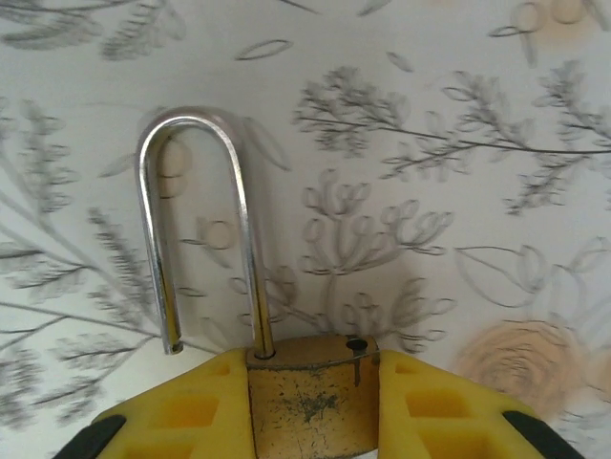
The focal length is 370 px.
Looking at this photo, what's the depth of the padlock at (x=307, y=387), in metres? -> 0.079m
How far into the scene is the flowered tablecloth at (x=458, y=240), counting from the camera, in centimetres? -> 9.0cm
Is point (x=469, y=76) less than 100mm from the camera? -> yes
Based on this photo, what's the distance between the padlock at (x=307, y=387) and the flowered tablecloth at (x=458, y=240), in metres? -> 0.049m
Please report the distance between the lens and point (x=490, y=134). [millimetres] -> 83mm
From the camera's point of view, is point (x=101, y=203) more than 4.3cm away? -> yes
